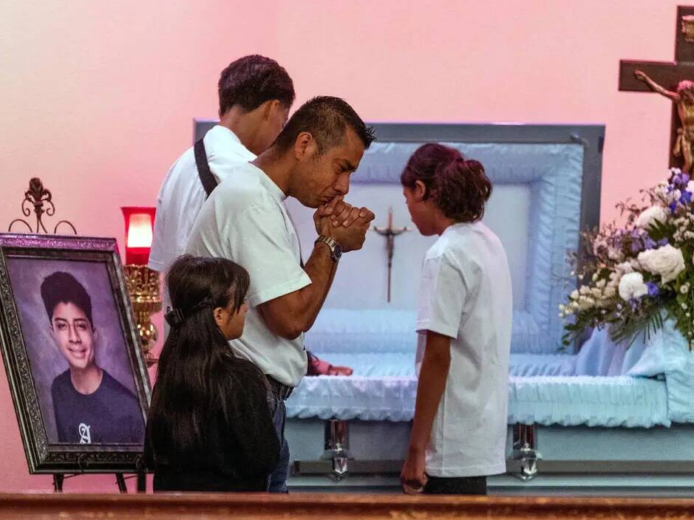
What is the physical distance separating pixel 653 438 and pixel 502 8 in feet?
16.3

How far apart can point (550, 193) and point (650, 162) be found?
96.2 inches

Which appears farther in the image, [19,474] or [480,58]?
[480,58]

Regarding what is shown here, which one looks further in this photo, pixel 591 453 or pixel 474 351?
pixel 591 453

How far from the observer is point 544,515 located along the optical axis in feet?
3.35

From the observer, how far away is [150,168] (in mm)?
9907

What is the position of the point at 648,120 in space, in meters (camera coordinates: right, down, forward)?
(1.73, -0.80, 12.57)

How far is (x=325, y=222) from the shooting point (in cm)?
474

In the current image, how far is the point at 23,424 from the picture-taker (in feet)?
20.5

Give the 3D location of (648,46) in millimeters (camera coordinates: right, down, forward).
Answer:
(1708, -1208, 12442)

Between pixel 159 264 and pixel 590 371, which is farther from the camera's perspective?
pixel 590 371

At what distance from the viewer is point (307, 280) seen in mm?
4546

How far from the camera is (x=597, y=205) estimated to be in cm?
1016

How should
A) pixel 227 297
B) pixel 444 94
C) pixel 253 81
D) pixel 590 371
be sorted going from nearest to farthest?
pixel 227 297 → pixel 253 81 → pixel 590 371 → pixel 444 94

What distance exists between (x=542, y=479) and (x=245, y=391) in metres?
3.42

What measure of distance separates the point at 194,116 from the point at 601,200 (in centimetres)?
309

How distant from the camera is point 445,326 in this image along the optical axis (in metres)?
6.12

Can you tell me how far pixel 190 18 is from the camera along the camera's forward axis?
1042 cm

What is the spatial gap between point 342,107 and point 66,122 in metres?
4.19

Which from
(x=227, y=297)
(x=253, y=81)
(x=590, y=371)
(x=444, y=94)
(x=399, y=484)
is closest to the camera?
(x=227, y=297)

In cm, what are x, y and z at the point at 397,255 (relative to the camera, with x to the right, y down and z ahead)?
(25, -2, 1081)

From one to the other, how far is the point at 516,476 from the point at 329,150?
3033 millimetres

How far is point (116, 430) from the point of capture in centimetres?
661
